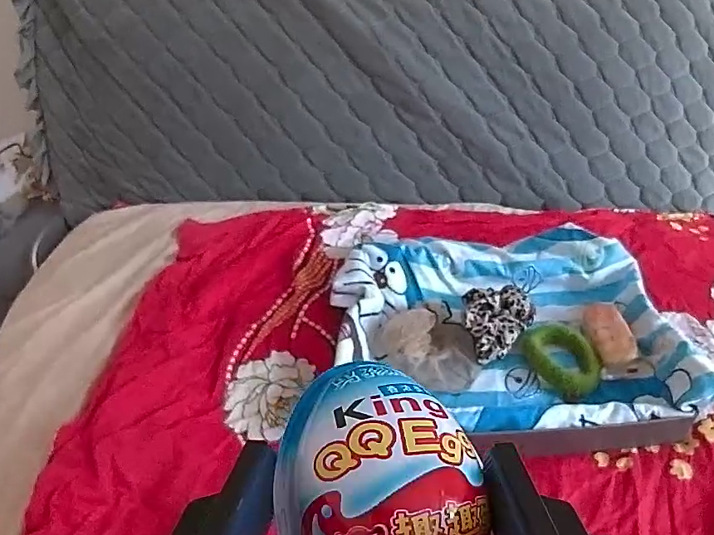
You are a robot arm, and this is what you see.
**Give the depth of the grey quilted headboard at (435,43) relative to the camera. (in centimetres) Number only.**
63.8

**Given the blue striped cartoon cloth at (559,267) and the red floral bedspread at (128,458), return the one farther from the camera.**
blue striped cartoon cloth

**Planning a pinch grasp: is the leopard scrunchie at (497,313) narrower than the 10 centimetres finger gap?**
Yep.

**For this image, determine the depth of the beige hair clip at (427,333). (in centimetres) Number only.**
45.6

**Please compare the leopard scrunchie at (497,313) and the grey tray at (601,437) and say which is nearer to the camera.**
grey tray

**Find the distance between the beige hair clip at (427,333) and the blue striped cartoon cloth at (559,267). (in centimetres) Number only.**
18.6

